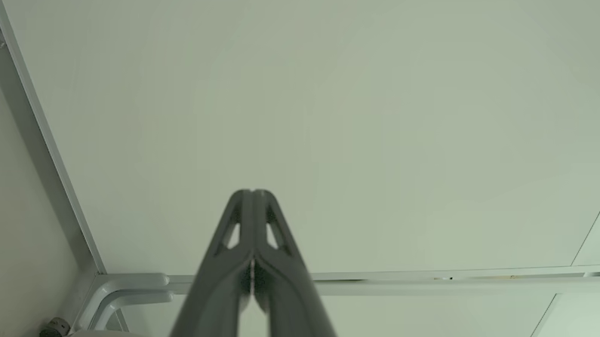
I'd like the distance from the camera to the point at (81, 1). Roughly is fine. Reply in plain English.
From where the picture was taken, the point at (81, 1) is about 61 cm away.
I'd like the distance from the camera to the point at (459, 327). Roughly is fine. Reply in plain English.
From where the picture was taken, the point at (459, 327) is about 102 cm away.
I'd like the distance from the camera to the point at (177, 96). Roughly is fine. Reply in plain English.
From where the picture was taken, the point at (177, 96) is about 70 cm away.
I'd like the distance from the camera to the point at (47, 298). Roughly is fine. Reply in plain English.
From where the picture was taken, the point at (47, 298) is about 74 cm away.
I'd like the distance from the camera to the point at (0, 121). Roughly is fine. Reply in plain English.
From where the picture was taken, the point at (0, 121) is about 66 cm away.
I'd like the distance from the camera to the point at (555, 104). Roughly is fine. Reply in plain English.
From where the picture was taken, the point at (555, 104) is about 74 cm away.
